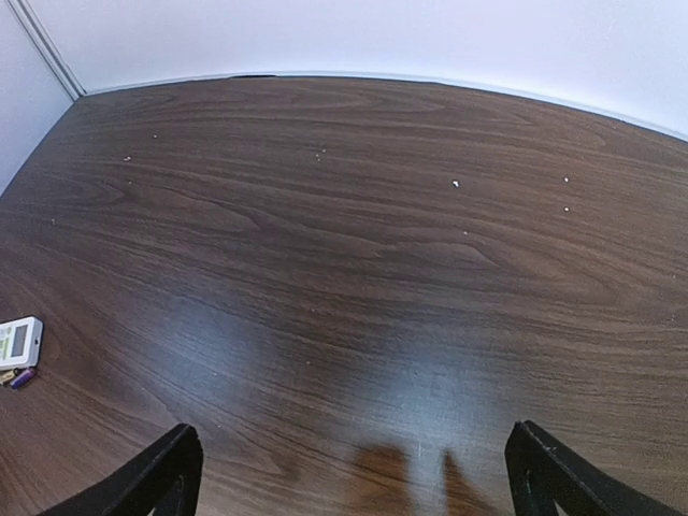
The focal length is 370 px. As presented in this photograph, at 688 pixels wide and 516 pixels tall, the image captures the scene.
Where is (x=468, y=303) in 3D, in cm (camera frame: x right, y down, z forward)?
(8.8, 3.6, 26.0)

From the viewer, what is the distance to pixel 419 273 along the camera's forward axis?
0.278 m

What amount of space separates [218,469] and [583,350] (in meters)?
0.280

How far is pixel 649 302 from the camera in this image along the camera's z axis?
23.3 cm

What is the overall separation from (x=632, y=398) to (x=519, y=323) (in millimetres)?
112

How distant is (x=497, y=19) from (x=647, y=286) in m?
0.323

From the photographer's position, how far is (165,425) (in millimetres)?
239

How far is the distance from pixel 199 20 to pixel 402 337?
51.0 centimetres

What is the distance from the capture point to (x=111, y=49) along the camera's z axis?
505 mm

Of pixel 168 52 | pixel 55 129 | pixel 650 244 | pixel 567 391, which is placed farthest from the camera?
pixel 55 129

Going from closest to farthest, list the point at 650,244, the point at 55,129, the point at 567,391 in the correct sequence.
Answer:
the point at 567,391, the point at 650,244, the point at 55,129

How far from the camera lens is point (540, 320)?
0.803 feet

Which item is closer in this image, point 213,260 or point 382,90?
point 213,260

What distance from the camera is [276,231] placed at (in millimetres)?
317

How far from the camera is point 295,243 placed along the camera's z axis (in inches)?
12.11

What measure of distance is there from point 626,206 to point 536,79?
19.8 centimetres

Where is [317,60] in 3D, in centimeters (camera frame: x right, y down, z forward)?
(-4.3, -26.8, 45.2)

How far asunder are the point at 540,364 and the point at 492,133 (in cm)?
23.7

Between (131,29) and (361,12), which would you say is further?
(131,29)

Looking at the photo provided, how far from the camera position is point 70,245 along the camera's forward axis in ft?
1.166

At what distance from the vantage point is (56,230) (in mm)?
375

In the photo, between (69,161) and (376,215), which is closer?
(376,215)

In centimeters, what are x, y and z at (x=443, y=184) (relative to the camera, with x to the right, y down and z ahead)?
(8.5, -6.5, 32.0)
